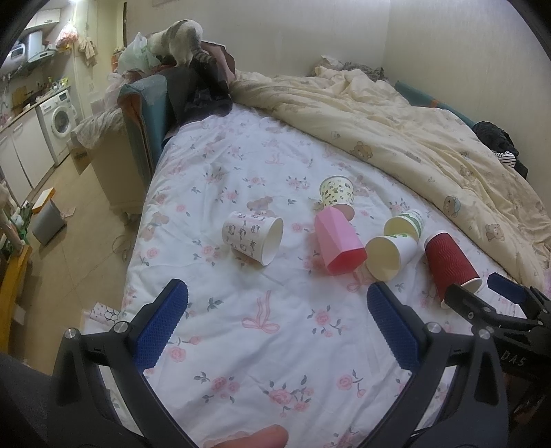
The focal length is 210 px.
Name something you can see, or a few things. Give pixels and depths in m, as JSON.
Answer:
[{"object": "pink faceted cup", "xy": [339, 243], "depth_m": 0.285}, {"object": "patterned white cup", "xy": [253, 236], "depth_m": 0.279}]

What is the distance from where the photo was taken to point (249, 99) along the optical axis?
0.808m

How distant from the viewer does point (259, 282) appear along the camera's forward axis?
11.45 inches

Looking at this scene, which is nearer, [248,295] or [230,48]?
[248,295]

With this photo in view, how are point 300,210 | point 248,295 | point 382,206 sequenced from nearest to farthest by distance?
point 248,295
point 300,210
point 382,206

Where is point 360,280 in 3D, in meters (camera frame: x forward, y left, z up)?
(0.307, -0.132, -0.092)

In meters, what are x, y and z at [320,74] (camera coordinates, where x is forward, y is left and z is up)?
(1.110, -0.281, 0.941)

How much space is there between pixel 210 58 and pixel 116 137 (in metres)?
0.708

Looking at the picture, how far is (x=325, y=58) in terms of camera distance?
1.217m

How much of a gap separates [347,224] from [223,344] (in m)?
0.248

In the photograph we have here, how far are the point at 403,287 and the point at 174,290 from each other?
1.113 ft

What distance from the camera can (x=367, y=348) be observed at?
0.228 meters

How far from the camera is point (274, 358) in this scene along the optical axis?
0.702ft

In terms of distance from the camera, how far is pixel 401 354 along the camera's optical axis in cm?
6.5

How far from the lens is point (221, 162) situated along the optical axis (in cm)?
48.4

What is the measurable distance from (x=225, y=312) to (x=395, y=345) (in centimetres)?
22.4

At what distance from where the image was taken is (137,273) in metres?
0.253

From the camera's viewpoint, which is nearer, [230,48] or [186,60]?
[186,60]
